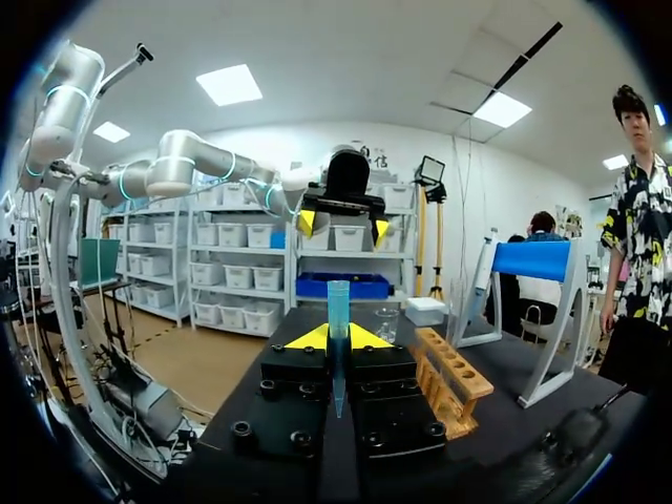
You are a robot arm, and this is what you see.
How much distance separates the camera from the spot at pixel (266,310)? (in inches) I'd say 82.3 inches.
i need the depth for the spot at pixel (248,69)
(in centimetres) 145.6 centimetres, roughly.
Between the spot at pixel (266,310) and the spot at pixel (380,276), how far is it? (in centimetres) I get 126.5 centimetres.
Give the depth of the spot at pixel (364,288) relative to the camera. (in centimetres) Somewhere near 194.7 centimetres.
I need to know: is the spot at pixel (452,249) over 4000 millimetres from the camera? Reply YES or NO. NO
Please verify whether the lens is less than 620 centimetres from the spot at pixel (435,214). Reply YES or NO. YES
